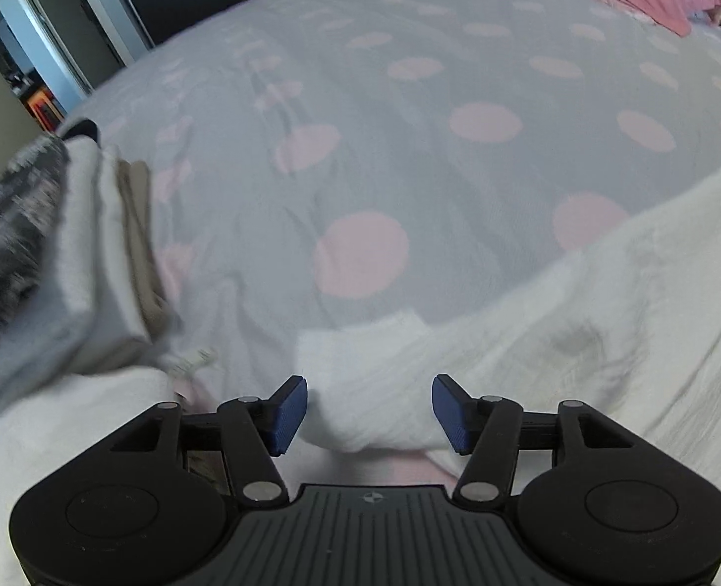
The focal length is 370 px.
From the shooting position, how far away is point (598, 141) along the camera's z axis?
0.272 metres

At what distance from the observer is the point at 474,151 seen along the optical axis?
0.955ft

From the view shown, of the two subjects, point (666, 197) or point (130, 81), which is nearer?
point (666, 197)

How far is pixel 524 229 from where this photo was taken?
0.787 ft

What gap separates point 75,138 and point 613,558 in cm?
51.7

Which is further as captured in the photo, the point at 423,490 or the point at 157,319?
the point at 157,319

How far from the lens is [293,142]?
1.154 ft

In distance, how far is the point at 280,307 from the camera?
248 mm

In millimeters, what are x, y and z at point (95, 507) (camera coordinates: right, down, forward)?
(-49, 39, 46)

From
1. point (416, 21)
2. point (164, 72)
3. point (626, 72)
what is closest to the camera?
point (626, 72)

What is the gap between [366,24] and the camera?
520mm

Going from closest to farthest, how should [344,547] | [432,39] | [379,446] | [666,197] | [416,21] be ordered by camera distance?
[344,547] < [379,446] < [666,197] < [432,39] < [416,21]

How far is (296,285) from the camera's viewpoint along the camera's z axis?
25.6 cm

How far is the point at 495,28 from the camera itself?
1.433 ft

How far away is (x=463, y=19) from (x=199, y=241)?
0.542m

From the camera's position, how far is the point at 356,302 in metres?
0.239

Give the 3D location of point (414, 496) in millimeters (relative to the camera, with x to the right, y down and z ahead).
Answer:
(10, 37, 60)

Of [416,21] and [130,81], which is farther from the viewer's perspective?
[130,81]

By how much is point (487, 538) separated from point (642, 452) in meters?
0.044

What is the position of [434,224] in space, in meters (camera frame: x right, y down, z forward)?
(0.053, -0.049, 0.258)

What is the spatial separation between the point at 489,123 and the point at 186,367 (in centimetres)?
33.1

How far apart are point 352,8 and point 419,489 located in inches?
32.33

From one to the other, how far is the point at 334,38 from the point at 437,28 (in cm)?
16.9
